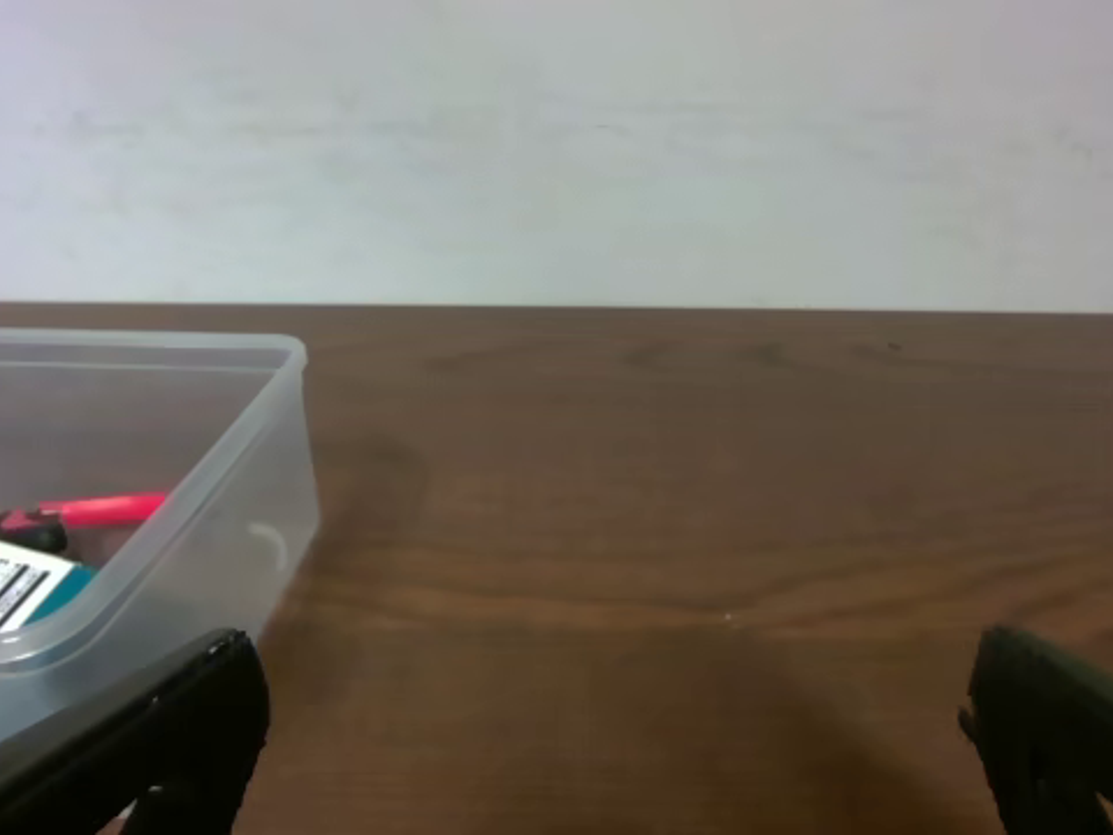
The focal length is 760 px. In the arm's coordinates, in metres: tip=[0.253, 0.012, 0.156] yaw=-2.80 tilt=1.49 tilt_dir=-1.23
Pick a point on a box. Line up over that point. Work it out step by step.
Box: pixel (24, 418)
Where the gripper would land: below the picture
Offset right in the picture ≈ -0.293 m
Offset up in the picture ≈ 0.256 m
Picture right, in the arm's axes = (cos(yaw), sin(yaw)) = (cos(-2.80), sin(-2.80)) = (-0.942, -0.335)
Picture up, in the arm's axes = (-sin(yaw), cos(yaw)) = (0.335, -0.942)
Move = offset right × picture right + offset up × picture up = -0.293 × (-0.942, -0.335) + 0.256 × (0.335, -0.942) = (0.362, -0.143) m
New position = tip + move = (0.253, 0.012) + (0.362, -0.143) = (0.615, -0.131) m
Distance to move = √(0.362² + (-0.143)²) = 0.389 m
Lined up before the move (within 0.02 m)? 0.389 ≥ 0.02, so no
